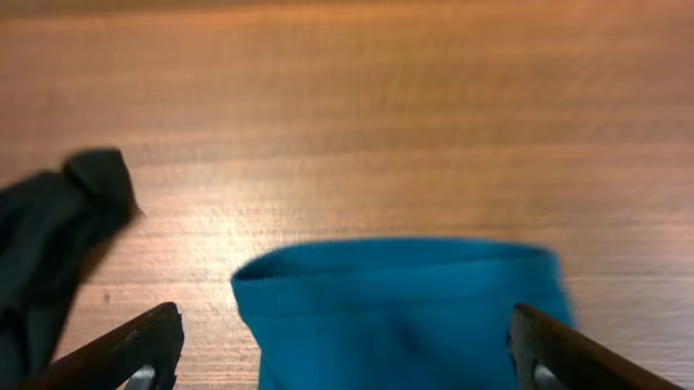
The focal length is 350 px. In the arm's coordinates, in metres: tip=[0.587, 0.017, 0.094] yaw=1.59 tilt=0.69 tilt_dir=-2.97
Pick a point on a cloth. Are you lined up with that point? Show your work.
Cloth: pixel (374, 314)
Where the gripper would land if lowered vertically: (367, 297)
Error right in the image ≈ 0.004 m
Error up in the image ≈ -0.009 m
Image right, in the arm's axes = (cos(yaw), sin(yaw)) = (cos(1.59), sin(1.59)) = (-0.019, 1.000)
Image up, in the arm's axes = (-sin(yaw), cos(yaw)) = (-1.000, -0.019)
Move = error right × image right + error up × image up = 0.004 × (-0.019, 1.000) + (-0.009) × (-1.000, -0.019) = (0.009, 0.004) m
New position = tip + move = (0.587, 0.017) + (0.009, 0.004) = (0.596, 0.021) m
Length of the move = √(0.009² + 0.004²) = 0.010 m
Lined up (within 0.02 m)? 0.010 < 0.02, so yes
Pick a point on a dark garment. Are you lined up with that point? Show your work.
Dark garment: pixel (66, 209)
Where the gripper would land if lowered vertically: (367, 297)
Error right in the image ≈ -0.168 m
Error up in the image ≈ 0.046 m
Image right, in the arm's axes = (cos(yaw), sin(yaw)) = (cos(1.59), sin(1.59)) = (-0.019, 1.000)
Image up, in the arm's axes = (-sin(yaw), cos(yaw)) = (-1.000, -0.019)
Move = error right × image right + error up × image up = -0.168 × (-0.019, 1.000) + 0.046 × (-1.000, -0.019) = (-0.043, -0.169) m
New position = tip + move = (0.587, 0.017) + (-0.043, -0.169) = (0.544, -0.152) m
Length of the move = √((-0.043)² + (-0.169)²) = 0.174 m
Lined up (within 0.02 m)? 0.174 ≥ 0.02, so no
